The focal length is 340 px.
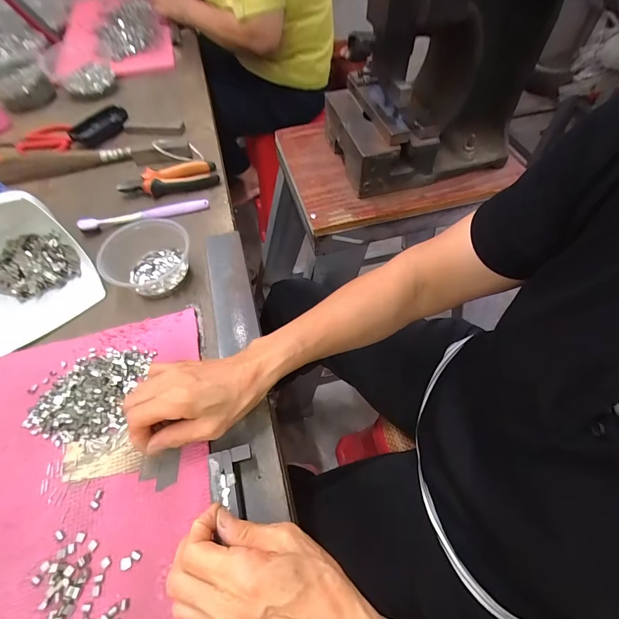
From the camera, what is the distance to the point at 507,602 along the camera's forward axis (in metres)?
0.343

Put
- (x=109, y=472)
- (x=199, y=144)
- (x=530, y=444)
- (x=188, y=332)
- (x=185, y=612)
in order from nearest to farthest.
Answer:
1. (x=185, y=612)
2. (x=530, y=444)
3. (x=109, y=472)
4. (x=188, y=332)
5. (x=199, y=144)

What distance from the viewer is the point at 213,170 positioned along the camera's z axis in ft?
1.862

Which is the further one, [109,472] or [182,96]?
[182,96]

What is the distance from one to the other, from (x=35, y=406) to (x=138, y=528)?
0.551 feet

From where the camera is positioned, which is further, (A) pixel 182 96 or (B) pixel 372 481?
(A) pixel 182 96

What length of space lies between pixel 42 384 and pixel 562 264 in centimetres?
49.3

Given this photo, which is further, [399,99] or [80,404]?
[399,99]

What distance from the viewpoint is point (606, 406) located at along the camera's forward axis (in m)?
0.193

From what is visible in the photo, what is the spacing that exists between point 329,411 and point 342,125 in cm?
77.9

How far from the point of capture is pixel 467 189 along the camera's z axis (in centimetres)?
58.3

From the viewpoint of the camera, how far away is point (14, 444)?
0.326 metres

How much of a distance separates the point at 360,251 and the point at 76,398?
0.467 m

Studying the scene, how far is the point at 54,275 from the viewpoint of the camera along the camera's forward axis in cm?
43.9

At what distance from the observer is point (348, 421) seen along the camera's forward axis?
1019 millimetres

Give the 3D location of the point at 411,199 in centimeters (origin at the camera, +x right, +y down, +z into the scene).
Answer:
(17.1, -18.6, 56.6)

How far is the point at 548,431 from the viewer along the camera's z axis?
239mm

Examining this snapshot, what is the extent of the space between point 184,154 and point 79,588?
58.9 cm

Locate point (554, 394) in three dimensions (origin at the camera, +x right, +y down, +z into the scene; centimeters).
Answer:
(16.8, 5.8, 23.1)

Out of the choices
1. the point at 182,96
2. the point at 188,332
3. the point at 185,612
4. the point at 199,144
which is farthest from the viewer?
the point at 182,96

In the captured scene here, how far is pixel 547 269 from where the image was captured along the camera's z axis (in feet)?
0.827

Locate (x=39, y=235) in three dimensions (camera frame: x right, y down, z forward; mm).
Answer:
(-387, -106, 482)

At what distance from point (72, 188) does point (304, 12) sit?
0.831m
